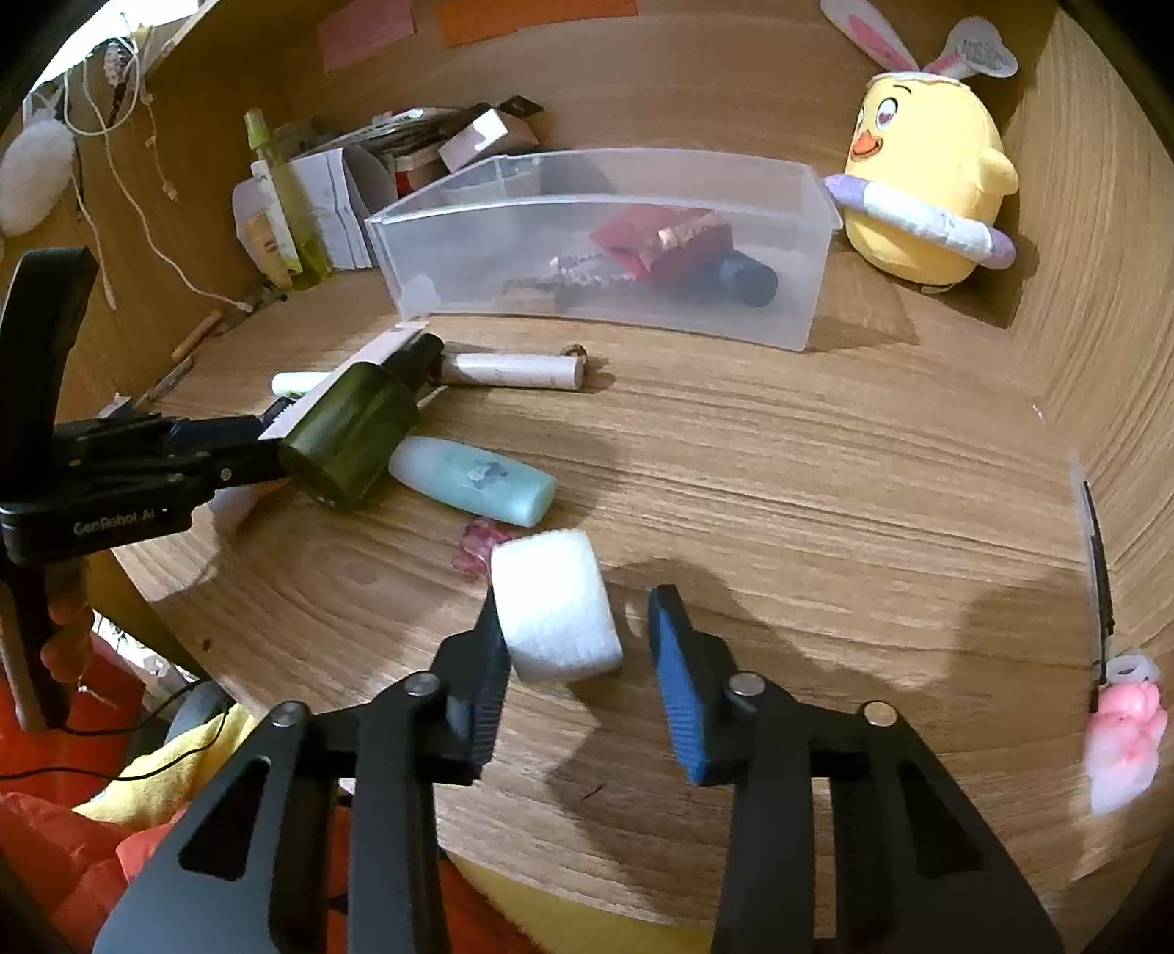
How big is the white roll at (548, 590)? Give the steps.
Real size ≈ 3.7 cm
Opposite edges: (533, 535), (573, 681)
Size in the image = sqrt((573 - 533)^2 + (681 - 535)^2) = 151 px
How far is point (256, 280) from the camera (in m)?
0.433
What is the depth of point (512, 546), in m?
0.112
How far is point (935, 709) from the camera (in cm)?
9.3
